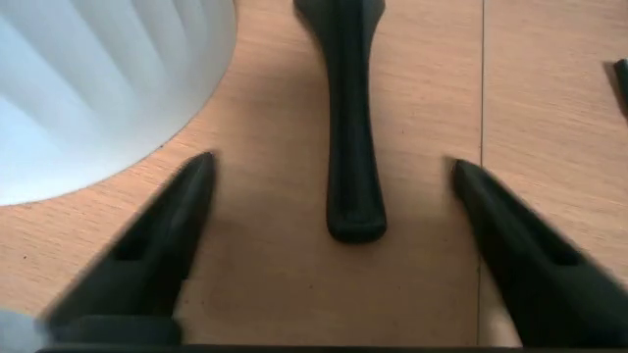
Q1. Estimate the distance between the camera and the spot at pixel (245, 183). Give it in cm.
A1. Maybe 12.7 centimeters.

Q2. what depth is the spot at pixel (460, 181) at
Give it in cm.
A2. About 12.3 centimeters.

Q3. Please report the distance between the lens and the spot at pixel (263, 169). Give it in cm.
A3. The camera is 12.9 centimeters from the spot at pixel (263, 169).

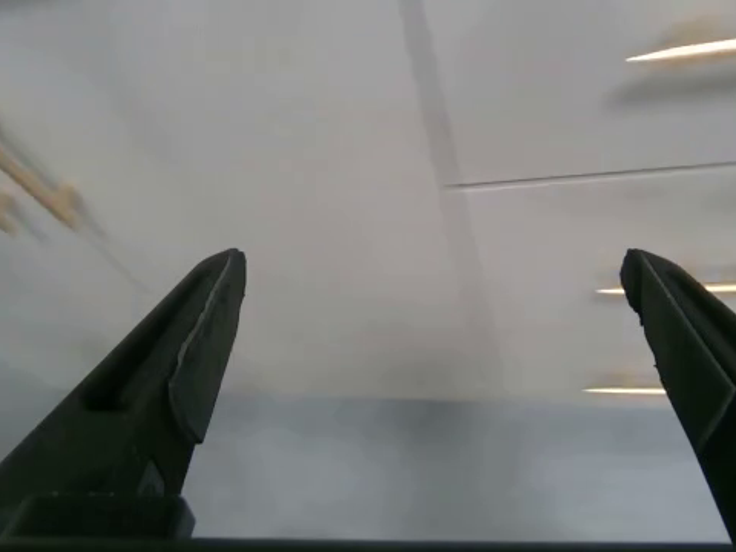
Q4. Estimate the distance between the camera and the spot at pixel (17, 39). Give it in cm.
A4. Maybe 35.1 centimeters.

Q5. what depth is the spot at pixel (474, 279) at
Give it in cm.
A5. About 49.8 centimeters.

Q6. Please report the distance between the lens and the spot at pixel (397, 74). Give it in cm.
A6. The camera is 32.9 centimeters from the spot at pixel (397, 74).

